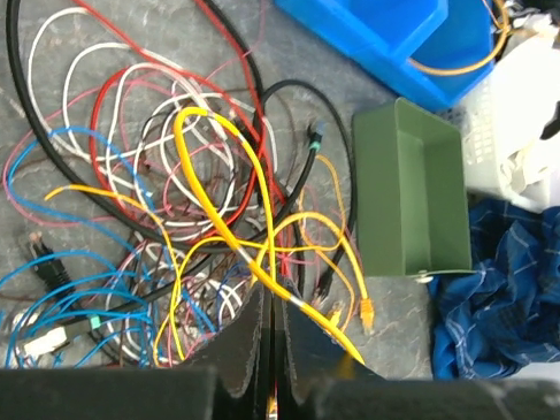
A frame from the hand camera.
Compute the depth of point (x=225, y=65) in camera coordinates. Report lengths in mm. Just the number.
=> 398
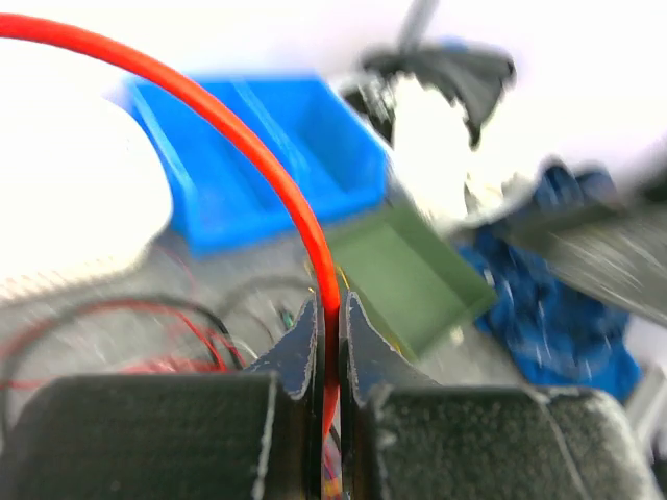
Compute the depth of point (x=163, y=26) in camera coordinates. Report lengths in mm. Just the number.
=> 513
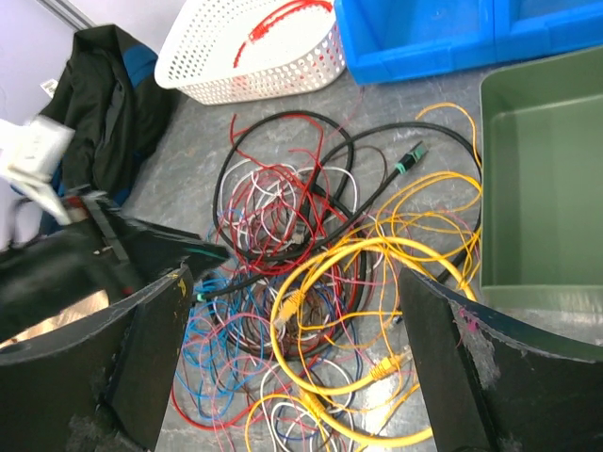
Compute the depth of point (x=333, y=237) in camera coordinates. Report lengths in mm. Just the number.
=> 381
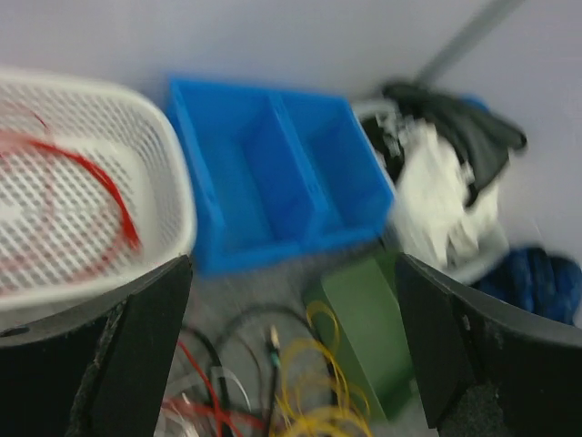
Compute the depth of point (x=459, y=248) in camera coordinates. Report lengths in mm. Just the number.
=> 637
